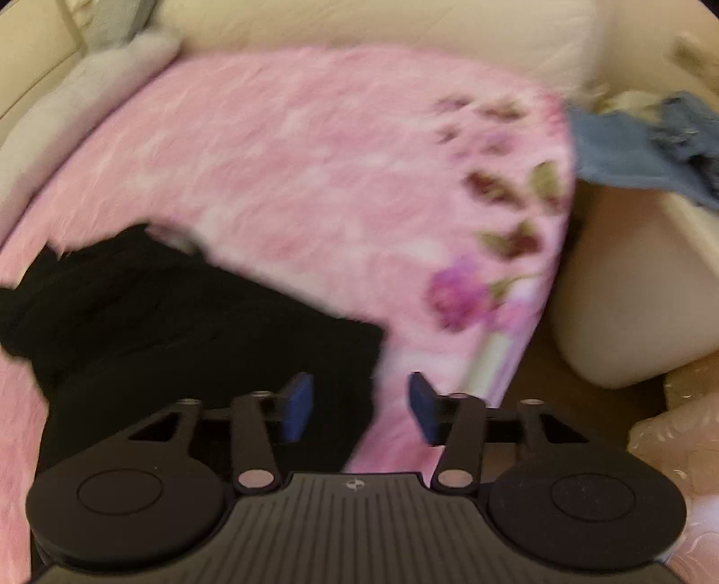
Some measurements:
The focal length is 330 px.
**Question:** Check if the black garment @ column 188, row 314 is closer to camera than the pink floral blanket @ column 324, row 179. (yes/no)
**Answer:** Yes

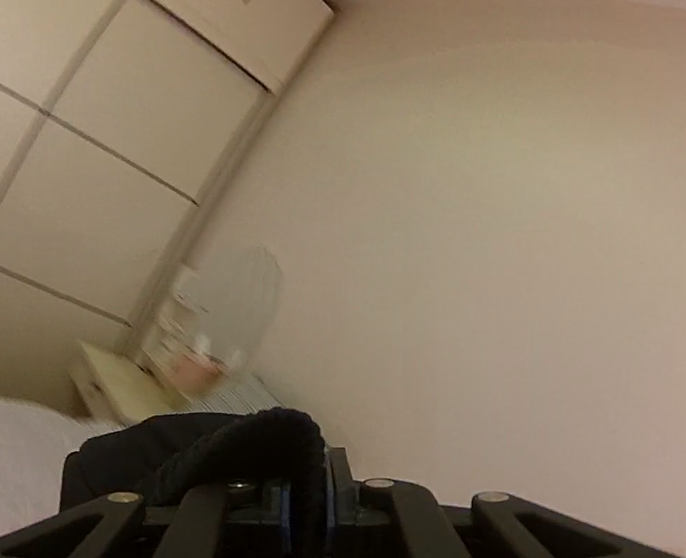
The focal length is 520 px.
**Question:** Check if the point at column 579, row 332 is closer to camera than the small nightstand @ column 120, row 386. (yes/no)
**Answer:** Yes

